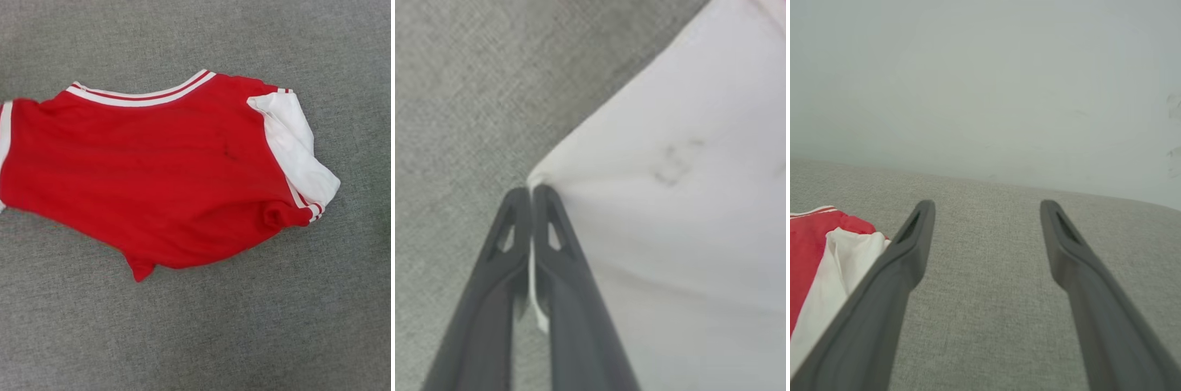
The point at (403, 183) lies at roughly 14.5 centimeters from the camera.
The white sleeve at (745, 239) lies at roughly 11.5 centimeters from the camera.
The point at (625, 145) lies at roughly 11.9 centimeters from the camera.
The point at (718, 232) lies at roughly 11.6 centimeters from the camera.
The point at (751, 126) lies at roughly 11.1 centimeters from the camera.
The point at (396, 299) lies at roughly 15.5 centimeters from the camera.
The distance of the point at (625, 145) from the white sleeve at (745, 239) is about 4.3 centimeters.
